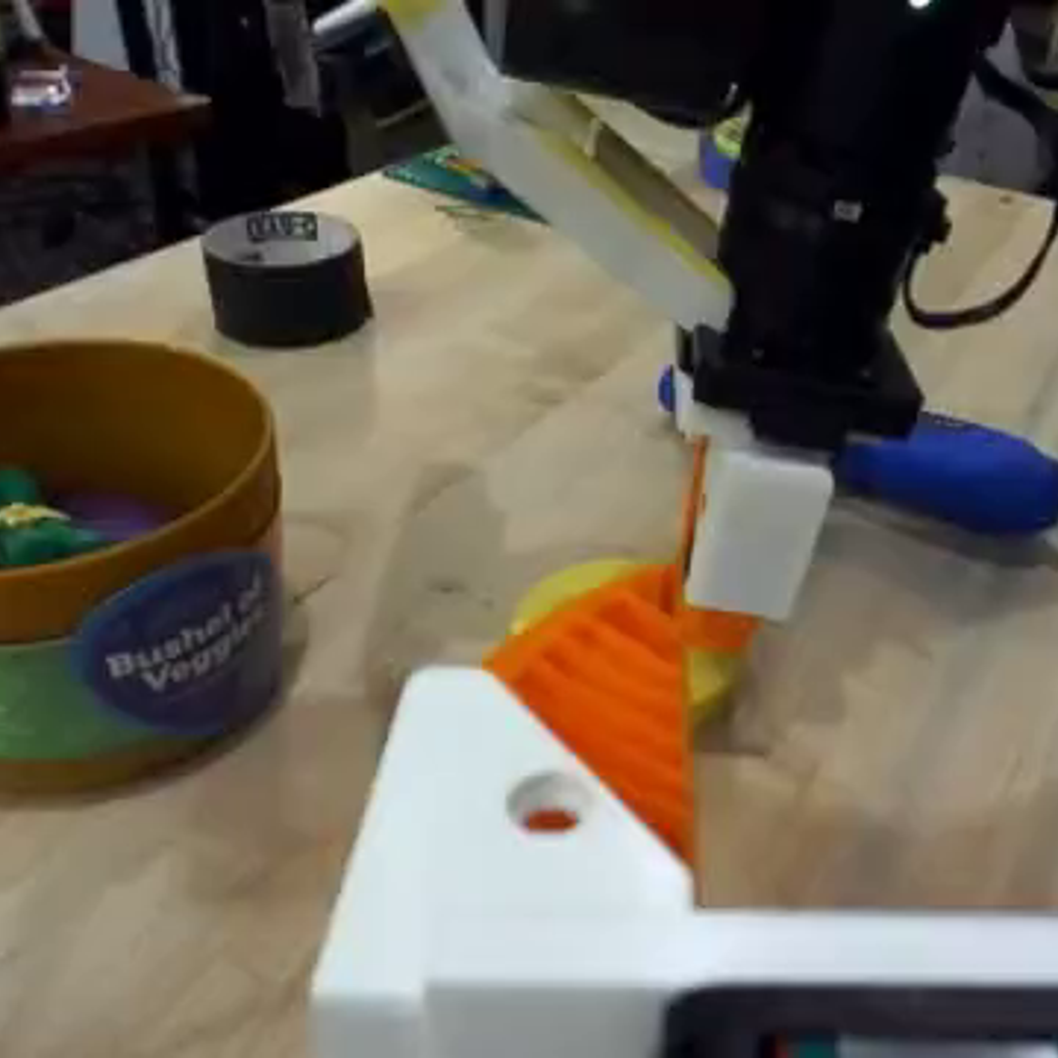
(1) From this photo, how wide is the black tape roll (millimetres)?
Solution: 82
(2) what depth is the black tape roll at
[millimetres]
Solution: 569
